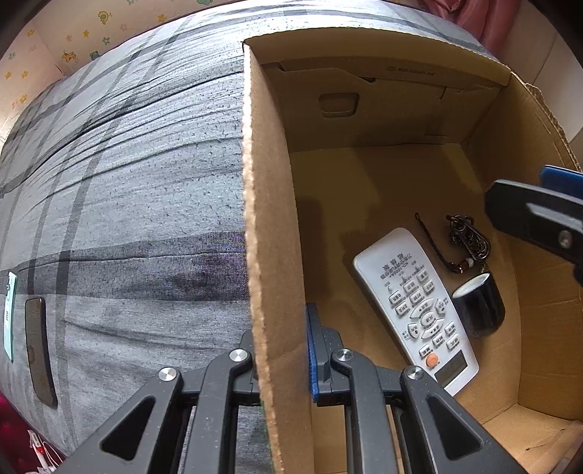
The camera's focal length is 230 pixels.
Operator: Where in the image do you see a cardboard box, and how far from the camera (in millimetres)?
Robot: (272,232), 70 millimeters
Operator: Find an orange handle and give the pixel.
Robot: not in the image
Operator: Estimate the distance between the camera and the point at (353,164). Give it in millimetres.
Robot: 187
